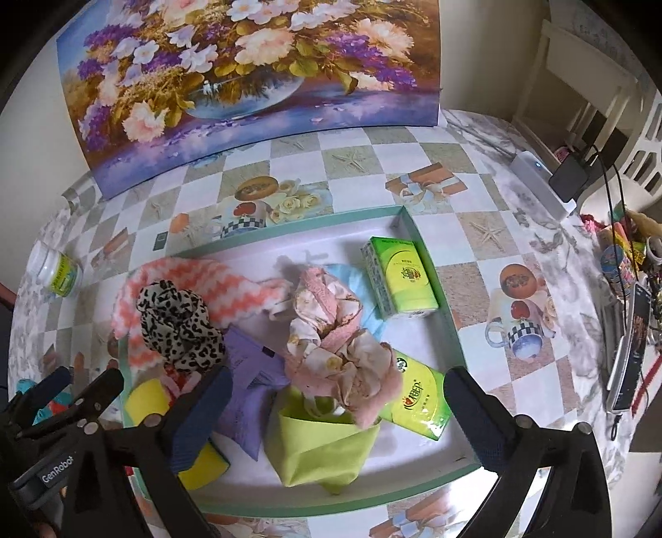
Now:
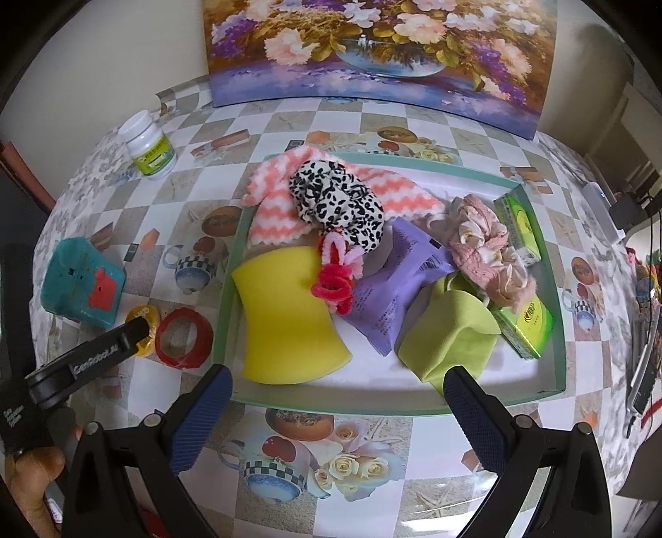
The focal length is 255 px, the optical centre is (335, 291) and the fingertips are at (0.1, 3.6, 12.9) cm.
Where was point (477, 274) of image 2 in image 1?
[310, 388]
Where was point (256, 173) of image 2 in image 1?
[114, 309]
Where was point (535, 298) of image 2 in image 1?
[420, 377]
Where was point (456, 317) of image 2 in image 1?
[285, 446]
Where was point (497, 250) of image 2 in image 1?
[337, 349]
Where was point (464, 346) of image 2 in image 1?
[331, 446]
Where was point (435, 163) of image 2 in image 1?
[286, 224]
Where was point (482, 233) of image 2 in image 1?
[319, 328]
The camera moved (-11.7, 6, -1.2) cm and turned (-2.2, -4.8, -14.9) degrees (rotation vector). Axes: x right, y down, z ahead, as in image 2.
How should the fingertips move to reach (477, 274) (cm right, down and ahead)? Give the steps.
Match in image 1: (310, 388)
Lens distortion: too large to triangulate
Depth by eye ~ 16.0 cm
Right of the camera ~ 10.1 cm
Down from the camera ~ -1.2 cm
From the fingertips = (right, down, depth) - fingertips = (10.1, -1.2, 16.0) - (0.1, 3.6, 12.9) = (10.0, -4.8, 3.1) cm
Would closing now pinch that exact spot? no
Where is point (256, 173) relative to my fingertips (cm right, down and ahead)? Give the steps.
Match in image 1: (114, 309)
Lens distortion: too large to triangulate
Depth by eye ~ 19.5 cm
Right of the camera ~ -6.8 cm
Down from the camera ~ -10.2 cm
From the fingertips = (right, down, depth) - fingertips = (-6.8, -10.2, 19.5) - (0.1, 3.6, 12.9) = (-6.9, -13.8, 6.6) cm
Would closing now pinch that exact spot? no
